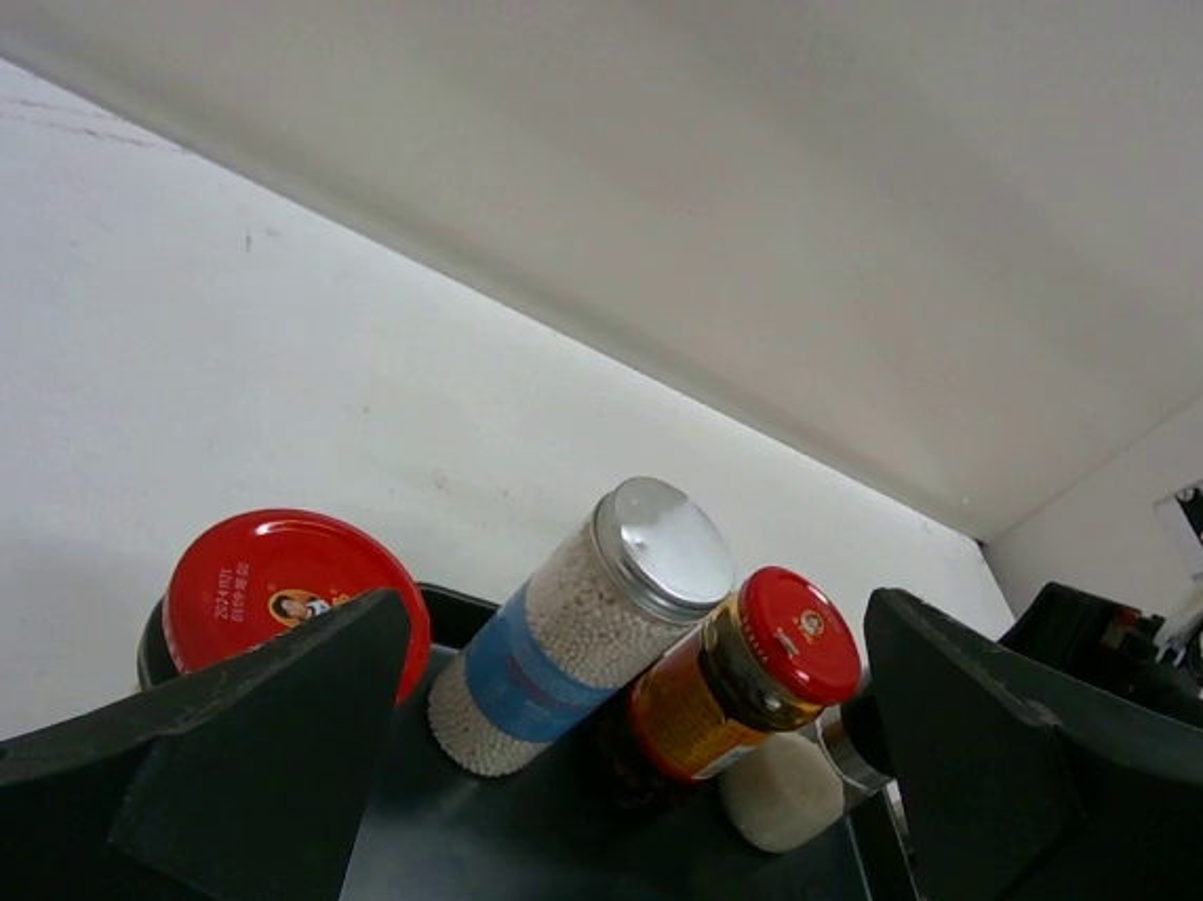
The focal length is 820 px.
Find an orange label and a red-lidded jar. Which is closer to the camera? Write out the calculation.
Orange label: at (685, 731), depth ≈ 36.4 cm
Red-lidded jar: at (774, 657), depth ≈ 32.9 cm
Compare the depths: 32.9 < 36.4
Closer to the camera: red-lidded jar
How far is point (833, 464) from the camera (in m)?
0.844
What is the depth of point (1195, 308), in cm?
77.2
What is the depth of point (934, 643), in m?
0.114
